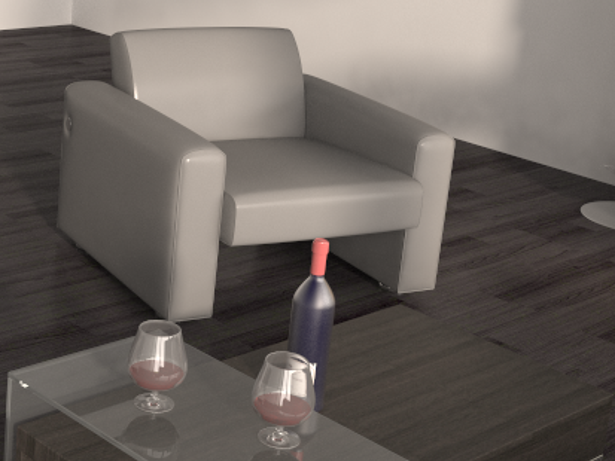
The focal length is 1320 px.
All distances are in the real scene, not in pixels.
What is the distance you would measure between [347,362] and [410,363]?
0.48 feet

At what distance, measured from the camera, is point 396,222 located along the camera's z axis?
12.9ft

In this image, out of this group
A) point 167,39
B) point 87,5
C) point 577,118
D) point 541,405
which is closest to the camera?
point 541,405

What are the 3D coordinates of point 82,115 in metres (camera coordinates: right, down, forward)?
(-0.70, -0.36, 4.05)

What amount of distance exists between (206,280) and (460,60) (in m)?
2.74

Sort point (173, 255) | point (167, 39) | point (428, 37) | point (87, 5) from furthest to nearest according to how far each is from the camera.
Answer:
point (87, 5), point (428, 37), point (167, 39), point (173, 255)

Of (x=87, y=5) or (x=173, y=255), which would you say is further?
(x=87, y=5)

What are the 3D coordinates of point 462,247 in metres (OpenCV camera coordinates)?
(0.53, 0.06, 4.72)

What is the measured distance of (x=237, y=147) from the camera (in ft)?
13.5

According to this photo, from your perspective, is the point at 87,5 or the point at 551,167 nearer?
the point at 551,167

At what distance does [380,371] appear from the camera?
9.96 ft

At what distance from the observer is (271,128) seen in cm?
438

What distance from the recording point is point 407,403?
2893 millimetres

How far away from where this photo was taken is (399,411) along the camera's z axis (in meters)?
2.86

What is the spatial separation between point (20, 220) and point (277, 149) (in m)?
0.97

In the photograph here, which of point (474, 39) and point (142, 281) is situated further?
point (474, 39)

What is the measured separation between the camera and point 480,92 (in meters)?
6.07

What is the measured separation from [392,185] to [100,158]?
34.4 inches

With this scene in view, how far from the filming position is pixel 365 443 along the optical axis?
8.13ft

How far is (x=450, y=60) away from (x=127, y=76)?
2.38 metres

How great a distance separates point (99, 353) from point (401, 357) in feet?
2.52

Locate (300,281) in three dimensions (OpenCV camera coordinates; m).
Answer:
(-0.03, 0.16, 4.21)

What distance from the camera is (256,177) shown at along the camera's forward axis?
378 centimetres
